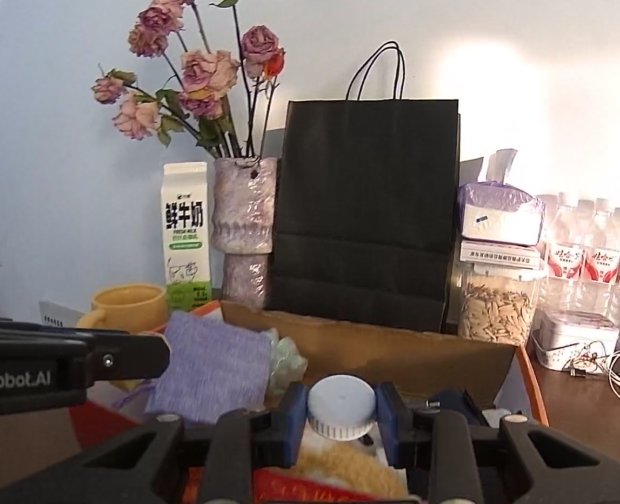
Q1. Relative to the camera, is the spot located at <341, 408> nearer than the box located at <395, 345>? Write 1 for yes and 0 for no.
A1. 1

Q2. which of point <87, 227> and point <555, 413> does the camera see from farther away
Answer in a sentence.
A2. Between point <87, 227> and point <555, 413>, the greater distance from the camera belongs to point <87, 227>.

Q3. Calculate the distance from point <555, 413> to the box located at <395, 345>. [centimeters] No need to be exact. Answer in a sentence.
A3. From point <555, 413> to the box located at <395, 345> it is 19 centimeters.

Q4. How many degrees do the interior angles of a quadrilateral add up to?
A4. The interior angles of a quadrilateral add up to 360 degrees.

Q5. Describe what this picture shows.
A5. A robot gripper holds a round white cap over an open box of assorted items, with a vase of flowers, a carton, a paper bag and plastic bottles behind it.

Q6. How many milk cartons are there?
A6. One

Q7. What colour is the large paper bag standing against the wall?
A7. The large paper bag is black.

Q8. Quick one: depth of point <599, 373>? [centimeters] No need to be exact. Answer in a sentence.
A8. Point <599, 373> is at a depth of 41 centimeters.

